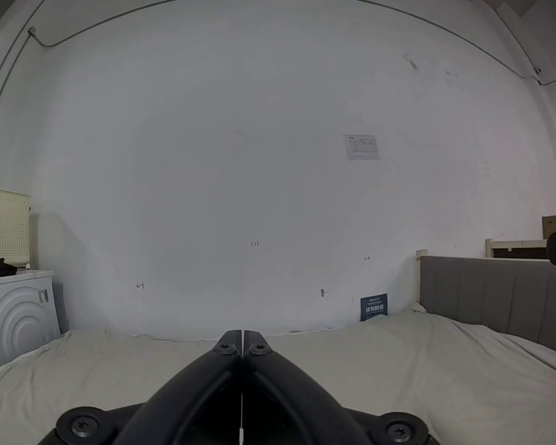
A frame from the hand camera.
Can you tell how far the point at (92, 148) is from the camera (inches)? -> About 43.6 in from the camera.
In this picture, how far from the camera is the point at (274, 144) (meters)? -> Roughly 1.235 m from the viewpoint.
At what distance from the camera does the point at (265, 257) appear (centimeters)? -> About 116.7 cm from the camera.
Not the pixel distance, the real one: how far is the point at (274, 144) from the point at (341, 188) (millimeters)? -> My estimate is 440 mm.
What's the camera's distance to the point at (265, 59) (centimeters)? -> The camera is 128.8 cm from the point at (265, 59).
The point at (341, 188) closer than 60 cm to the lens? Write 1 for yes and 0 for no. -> 0
